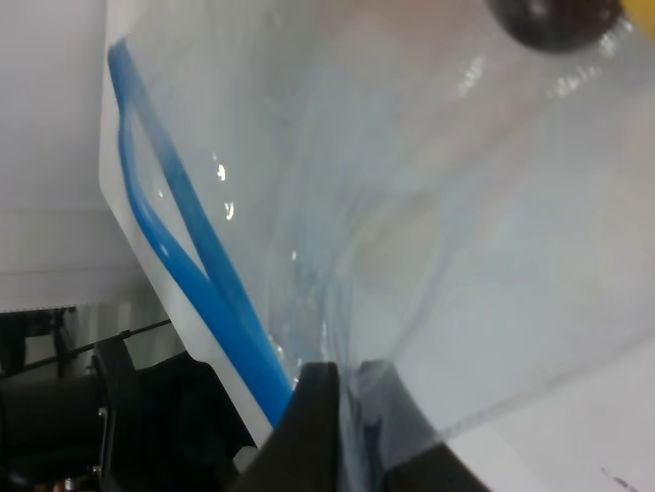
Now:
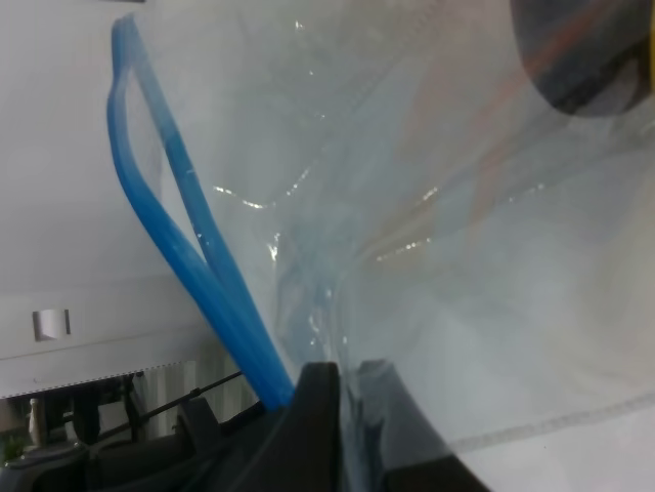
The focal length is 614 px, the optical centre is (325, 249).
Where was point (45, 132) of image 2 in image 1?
out of view
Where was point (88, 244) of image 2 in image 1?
[18, 167]
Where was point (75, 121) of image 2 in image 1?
[14, 32]
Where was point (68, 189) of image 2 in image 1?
[0, 105]
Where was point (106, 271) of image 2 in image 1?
[36, 198]
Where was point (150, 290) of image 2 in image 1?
[86, 225]
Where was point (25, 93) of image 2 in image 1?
out of view
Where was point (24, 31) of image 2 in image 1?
out of view
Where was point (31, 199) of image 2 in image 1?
out of view
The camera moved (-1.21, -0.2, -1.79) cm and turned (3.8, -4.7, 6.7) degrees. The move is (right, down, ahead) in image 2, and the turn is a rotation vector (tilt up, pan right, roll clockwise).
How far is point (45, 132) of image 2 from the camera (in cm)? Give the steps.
Match in image 1: out of view, so can't triangulate
Estimated depth ~ 86.2 cm
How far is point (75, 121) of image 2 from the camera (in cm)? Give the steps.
Match in image 1: (14, 32)
Lens distortion: small
With the camera's turn undone = (14, 32) rotated by (-3.8, 4.7, -6.7) degrees = (61, 116)
Disparity in x = 61 - 75 = -14 px
Pixels from centre = 61 - 325 = -264 px
Depth = (focal length * move right - pixels from centre * move ahead) / disparity = (614 * (-1.21) - (-264) * (-1.79)) / (-14) = (-742.94 - 472.56) / (-14) = -1215.5 / (-14) = 86.8 cm
